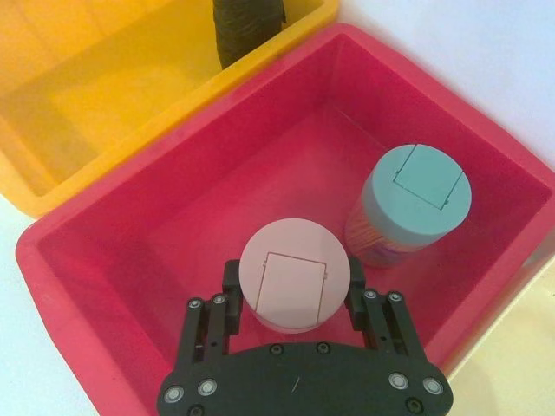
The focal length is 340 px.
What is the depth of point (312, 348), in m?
0.110
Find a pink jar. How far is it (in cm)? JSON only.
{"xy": [294, 279], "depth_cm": 14.9}
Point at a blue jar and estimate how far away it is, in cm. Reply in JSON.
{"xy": [415, 204], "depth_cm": 16.2}
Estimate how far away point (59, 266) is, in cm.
17.1
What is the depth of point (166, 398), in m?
0.096
